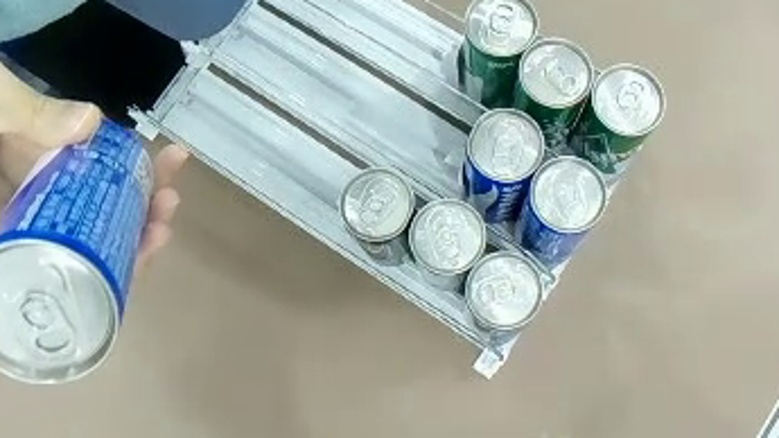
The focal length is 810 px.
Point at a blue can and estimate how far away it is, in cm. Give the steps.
Location: (567, 190)
Edges: (531, 188), (588, 229)
Span in the image = √((588 - 531)² + (229 - 188)²) = 70 px
Actual span ≈ 4.6 cm
Distance from the camera = focal length × actual span / span in the image = 810 × 4.6 / 70 = 53.2 cm
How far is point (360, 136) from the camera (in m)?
0.689
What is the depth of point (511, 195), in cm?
55.0
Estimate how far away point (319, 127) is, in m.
0.697
